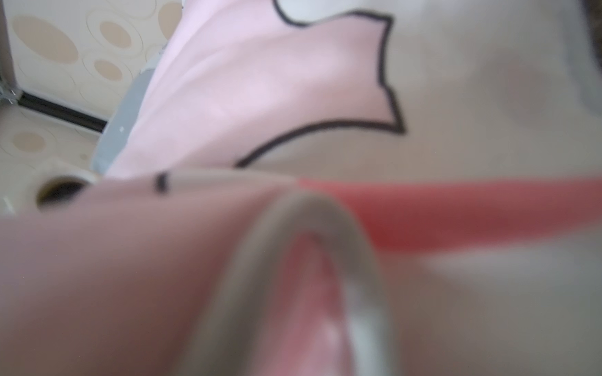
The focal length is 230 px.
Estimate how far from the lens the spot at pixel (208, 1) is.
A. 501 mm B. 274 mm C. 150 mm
C

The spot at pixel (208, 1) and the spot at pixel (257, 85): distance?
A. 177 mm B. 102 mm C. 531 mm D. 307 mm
B

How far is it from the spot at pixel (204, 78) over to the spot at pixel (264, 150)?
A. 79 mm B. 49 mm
B

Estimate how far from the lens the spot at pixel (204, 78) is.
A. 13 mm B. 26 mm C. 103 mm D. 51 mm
C

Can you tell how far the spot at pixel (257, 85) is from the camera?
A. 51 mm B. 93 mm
B

